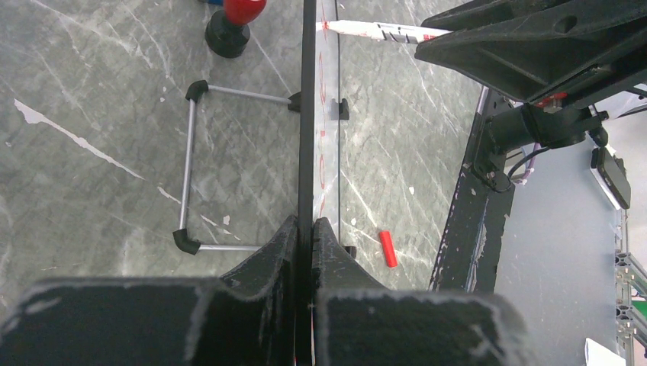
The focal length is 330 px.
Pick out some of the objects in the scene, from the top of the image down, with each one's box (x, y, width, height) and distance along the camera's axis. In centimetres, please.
1. red and black object: [205, 0, 61, 59], 31.1 cm
2. metal rod frame: [179, 85, 112, 167], 29.2 cm
3. black rectangular device: [591, 148, 40, 62], 76.4 cm
4. red marker cap: [379, 231, 19, 37], 37.6 cm

